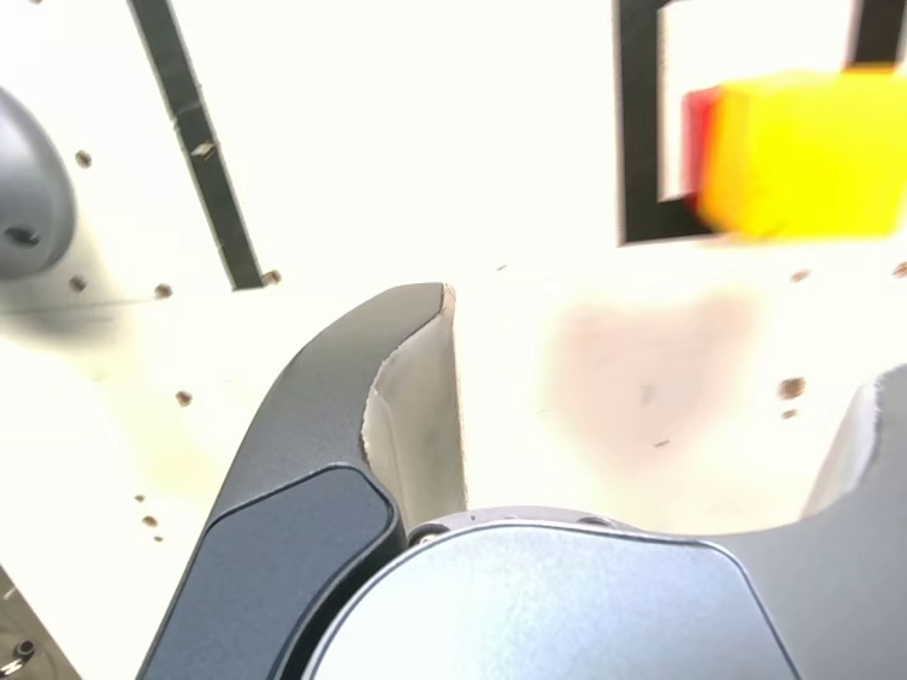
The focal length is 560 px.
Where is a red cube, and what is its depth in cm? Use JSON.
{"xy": [700, 139], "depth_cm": 20.3}
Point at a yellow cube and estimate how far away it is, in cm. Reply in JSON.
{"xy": [808, 153], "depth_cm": 14.0}
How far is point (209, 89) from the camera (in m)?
0.236
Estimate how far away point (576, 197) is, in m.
0.232
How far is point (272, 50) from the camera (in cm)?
22.5
